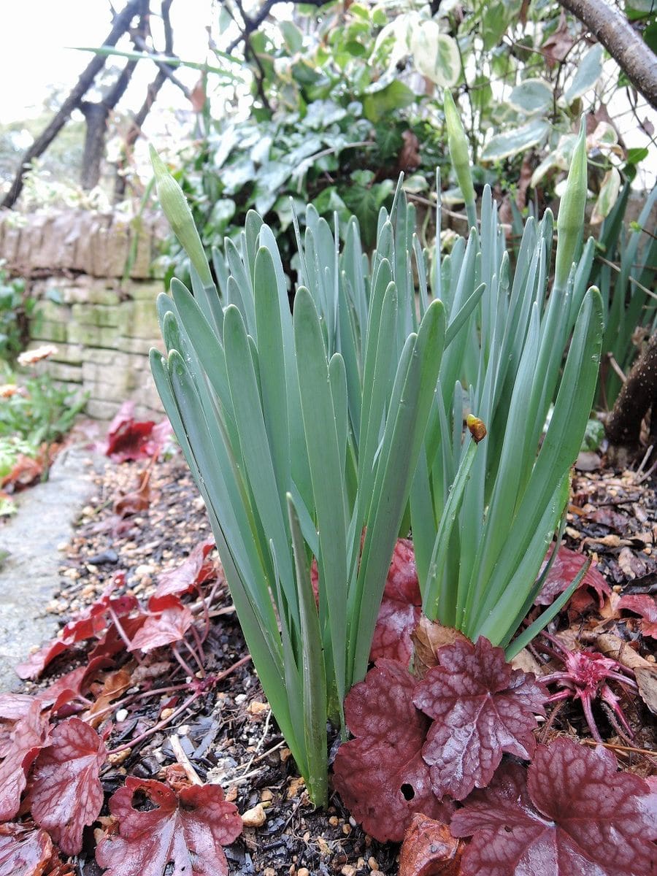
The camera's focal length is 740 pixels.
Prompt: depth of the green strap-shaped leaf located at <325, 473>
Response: ~319 millimeters.

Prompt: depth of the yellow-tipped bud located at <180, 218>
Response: ~349 millimeters.

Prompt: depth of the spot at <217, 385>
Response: ~358 millimeters.

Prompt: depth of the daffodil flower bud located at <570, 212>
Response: ~356 millimeters.

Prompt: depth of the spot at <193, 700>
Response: ~488 millimeters.

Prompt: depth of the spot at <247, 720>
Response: ~458 millimeters.

